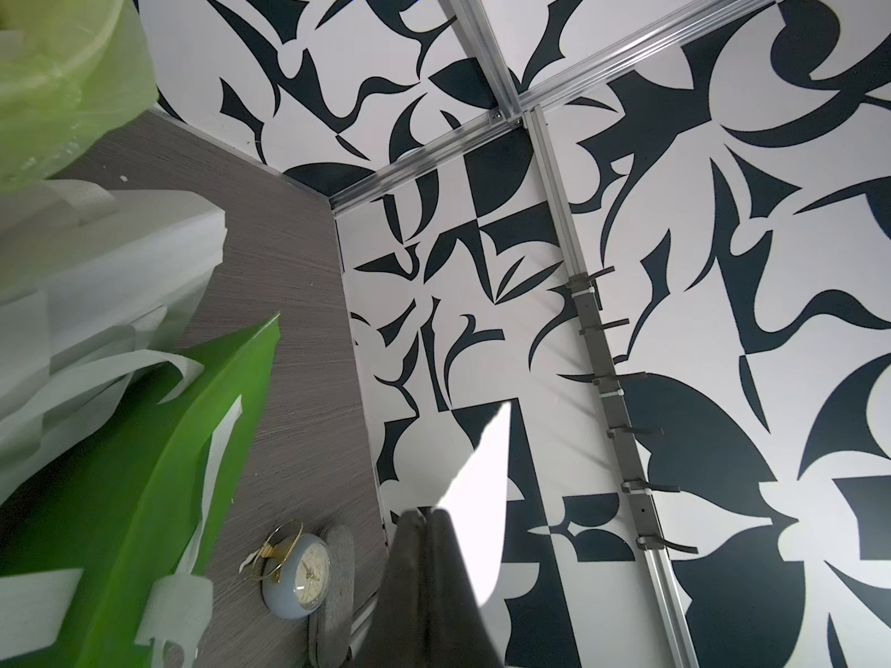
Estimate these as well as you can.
> How far must you still advance to be level with the green gift bag at column 112, row 522?
59 millimeters
> To center the gripper on the green gift bag at column 112, row 522, go left or right?
left
